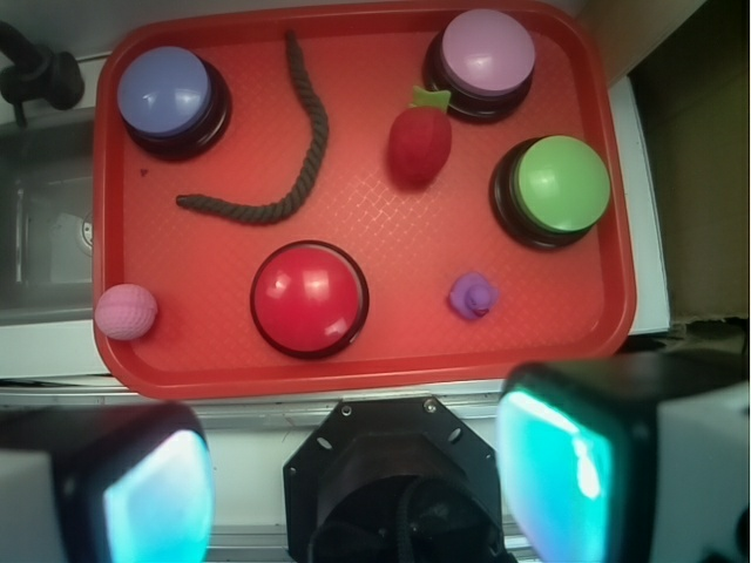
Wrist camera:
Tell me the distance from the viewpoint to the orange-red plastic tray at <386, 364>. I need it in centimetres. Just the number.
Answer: 27.8
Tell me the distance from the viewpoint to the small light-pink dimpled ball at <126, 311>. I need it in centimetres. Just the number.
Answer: 25.5
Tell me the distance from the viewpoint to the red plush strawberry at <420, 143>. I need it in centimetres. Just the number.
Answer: 26.0
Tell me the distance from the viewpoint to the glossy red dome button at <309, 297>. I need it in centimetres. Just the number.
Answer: 25.0
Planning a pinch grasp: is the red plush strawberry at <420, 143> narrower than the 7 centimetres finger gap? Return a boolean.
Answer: True
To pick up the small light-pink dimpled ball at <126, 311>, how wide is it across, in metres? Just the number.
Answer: 0.041
